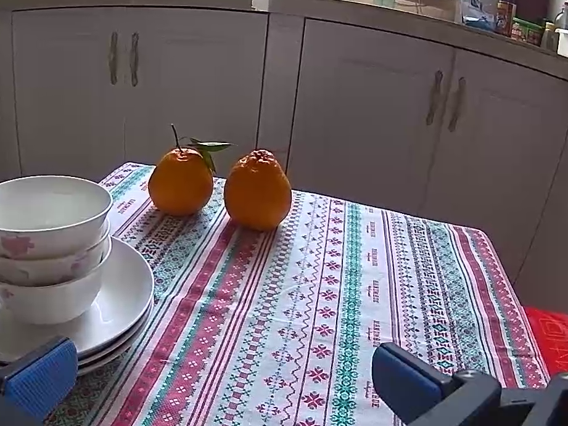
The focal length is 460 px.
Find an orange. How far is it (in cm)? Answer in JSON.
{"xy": [257, 188], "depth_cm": 51.6}
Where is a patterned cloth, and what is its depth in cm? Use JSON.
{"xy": [250, 364], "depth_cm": 36.2}
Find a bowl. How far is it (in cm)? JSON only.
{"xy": [27, 216], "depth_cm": 35.0}
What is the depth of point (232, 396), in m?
0.328
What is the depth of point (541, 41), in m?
1.092
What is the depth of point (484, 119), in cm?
101.0
